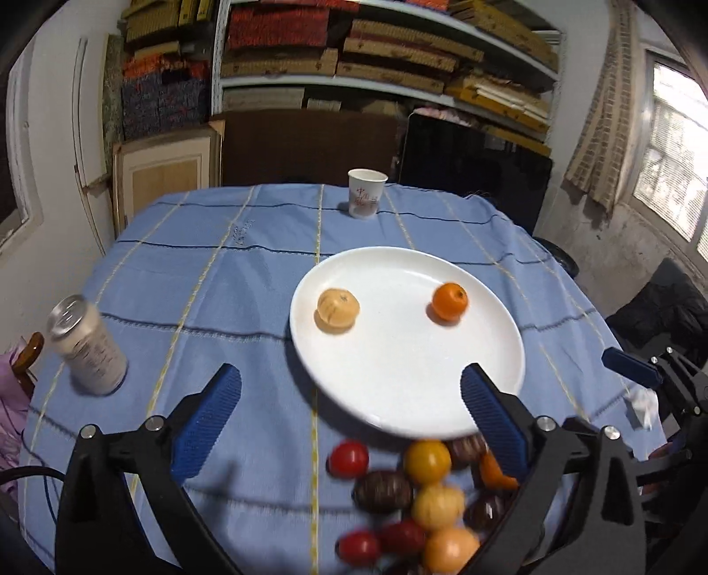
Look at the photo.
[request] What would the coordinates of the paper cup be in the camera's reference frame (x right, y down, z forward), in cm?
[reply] [2.7, -19.1, 45.3]
